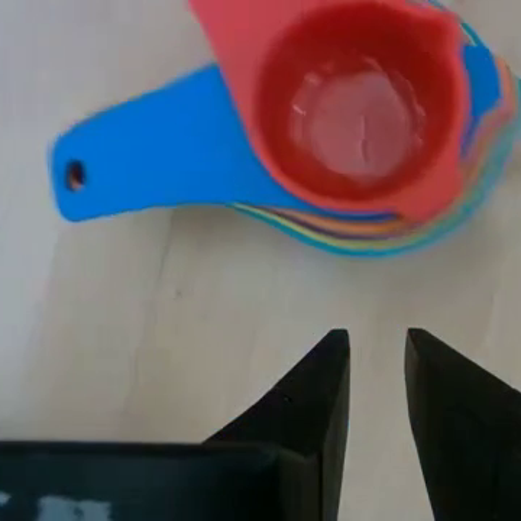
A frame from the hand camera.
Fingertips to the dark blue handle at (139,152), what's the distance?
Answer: ~0.092 m
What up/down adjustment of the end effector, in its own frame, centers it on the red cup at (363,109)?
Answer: 0.051 m up
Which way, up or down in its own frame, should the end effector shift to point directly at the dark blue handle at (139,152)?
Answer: Up
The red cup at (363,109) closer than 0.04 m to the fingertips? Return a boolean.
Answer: False
